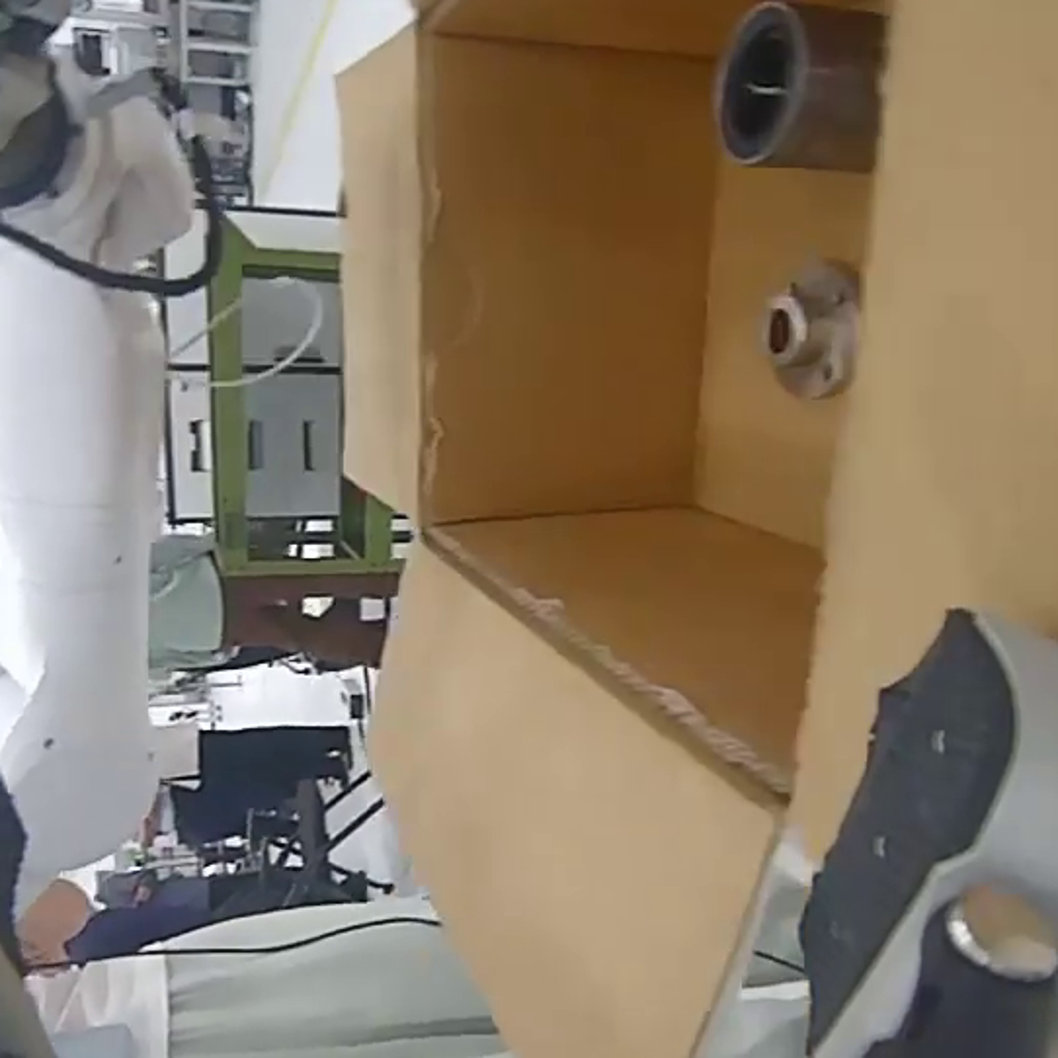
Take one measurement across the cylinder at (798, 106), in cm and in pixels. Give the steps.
True size ≈ 4.9 cm
Edges: (794, 165), (805, 4)
Size in the image = sqrt((805 - 794)^2 + (165 - 4)^2) = 161 px
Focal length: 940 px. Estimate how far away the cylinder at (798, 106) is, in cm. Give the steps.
Distance = focal length * true size / size in the image = 940 * 4.9 / 161 = 28.6 cm
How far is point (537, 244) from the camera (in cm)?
42.5
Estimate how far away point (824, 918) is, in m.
0.094
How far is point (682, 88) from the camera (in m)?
0.426
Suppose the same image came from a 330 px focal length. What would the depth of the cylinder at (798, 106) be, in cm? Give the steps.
Distance = focal length * true size / size in the image = 330 * 4.9 / 161 = 10.0 cm
